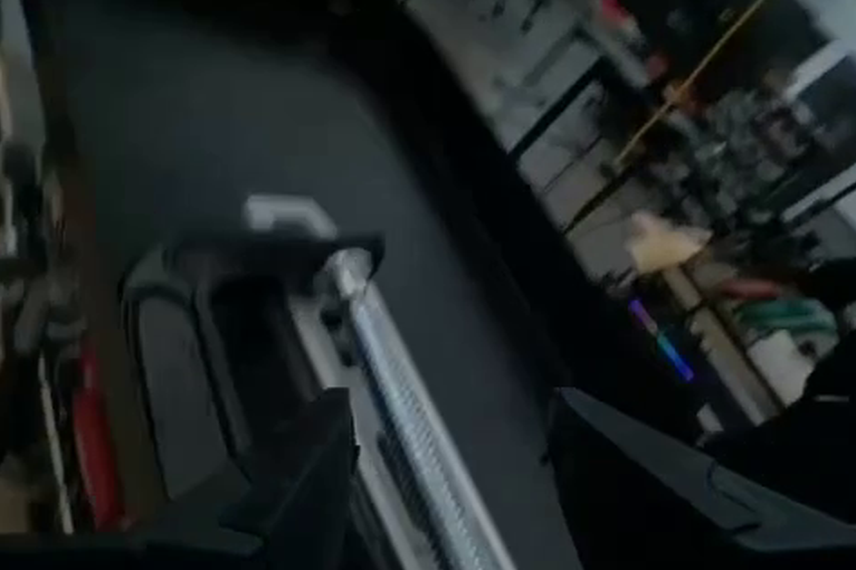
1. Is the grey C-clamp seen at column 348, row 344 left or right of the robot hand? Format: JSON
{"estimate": "left"}
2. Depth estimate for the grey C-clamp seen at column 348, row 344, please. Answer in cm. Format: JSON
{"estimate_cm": 18.2}
